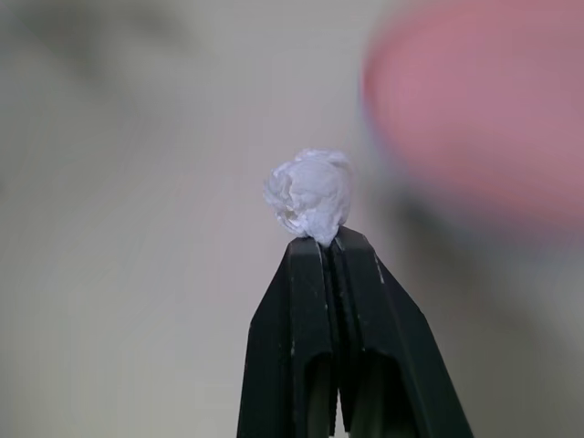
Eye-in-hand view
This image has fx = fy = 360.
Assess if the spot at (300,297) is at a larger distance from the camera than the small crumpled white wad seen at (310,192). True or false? False.
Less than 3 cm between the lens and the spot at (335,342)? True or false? False.
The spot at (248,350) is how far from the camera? 6.1 cm from the camera.
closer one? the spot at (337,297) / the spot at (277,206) That's the spot at (337,297).
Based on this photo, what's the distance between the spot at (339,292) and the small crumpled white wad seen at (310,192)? About 3.1 cm.
